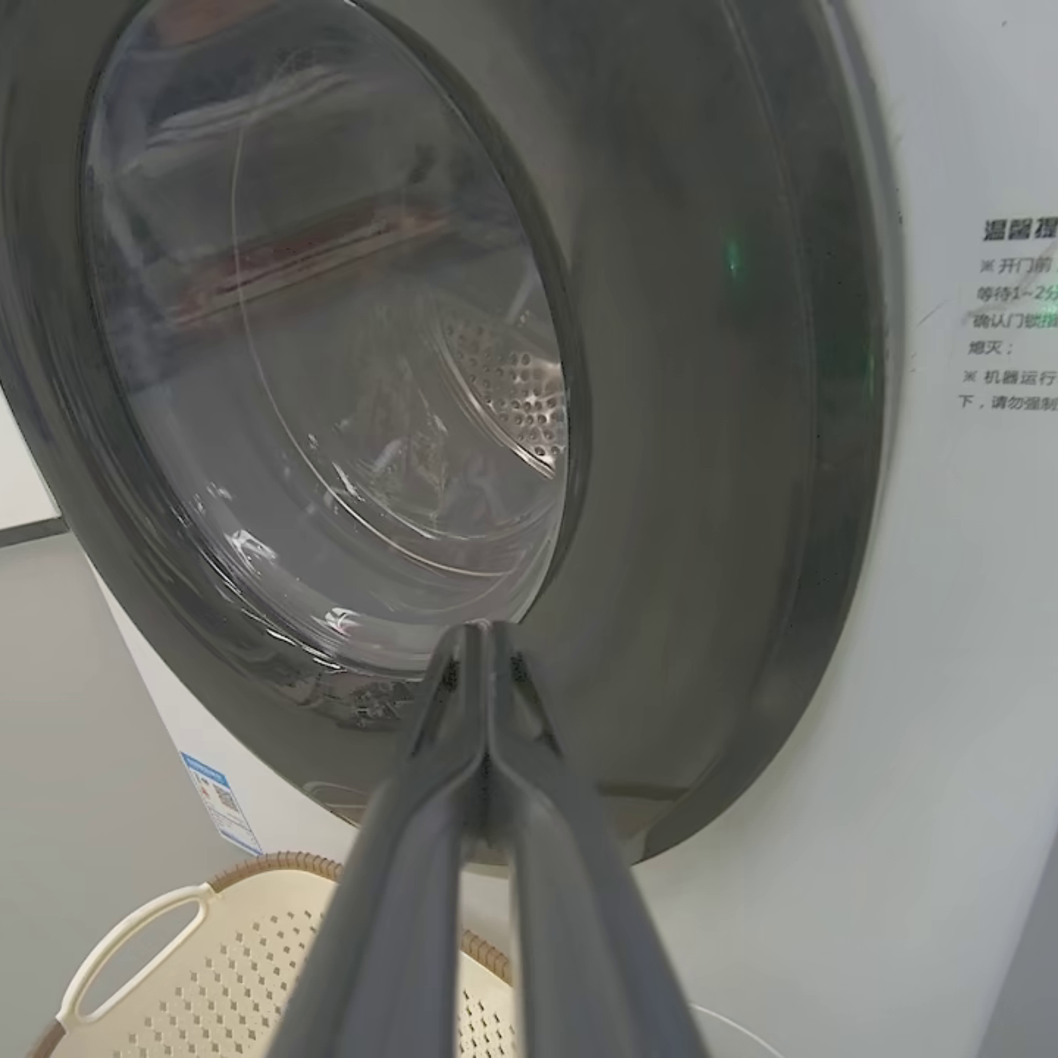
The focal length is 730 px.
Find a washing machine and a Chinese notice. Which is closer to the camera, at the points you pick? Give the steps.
Washing machine: at (609, 321), depth: about 18.6 cm
Chinese notice: at (1045, 303), depth: about 15.6 cm
Depths: 15.6 < 18.6
Closer: Chinese notice
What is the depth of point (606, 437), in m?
0.204
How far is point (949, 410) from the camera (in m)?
0.176
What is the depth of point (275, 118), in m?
0.267
